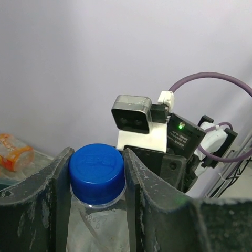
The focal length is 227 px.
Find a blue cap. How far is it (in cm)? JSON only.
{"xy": [97, 172], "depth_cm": 12.4}
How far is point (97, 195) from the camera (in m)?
0.12
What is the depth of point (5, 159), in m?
0.77
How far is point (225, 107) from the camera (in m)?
0.79
